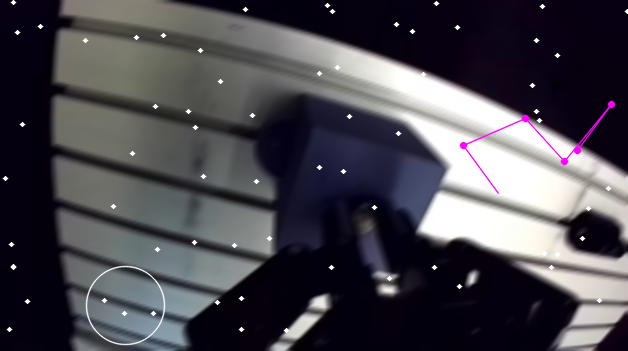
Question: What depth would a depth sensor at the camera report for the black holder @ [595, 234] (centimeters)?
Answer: 27.1

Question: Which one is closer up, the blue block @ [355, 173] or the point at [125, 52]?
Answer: blue block @ [355, 173]

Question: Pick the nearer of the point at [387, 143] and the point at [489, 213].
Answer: point at [387, 143]

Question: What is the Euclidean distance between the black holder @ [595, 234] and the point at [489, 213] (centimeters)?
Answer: 14.2

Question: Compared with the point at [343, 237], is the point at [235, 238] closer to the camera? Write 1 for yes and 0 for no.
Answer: 0

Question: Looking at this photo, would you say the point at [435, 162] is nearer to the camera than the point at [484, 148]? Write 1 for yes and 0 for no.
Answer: 1

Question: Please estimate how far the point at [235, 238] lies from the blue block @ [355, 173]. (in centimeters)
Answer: 13.6

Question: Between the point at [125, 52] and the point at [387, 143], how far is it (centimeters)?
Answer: 17.5

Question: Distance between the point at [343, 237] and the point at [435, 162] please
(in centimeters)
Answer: 7.0

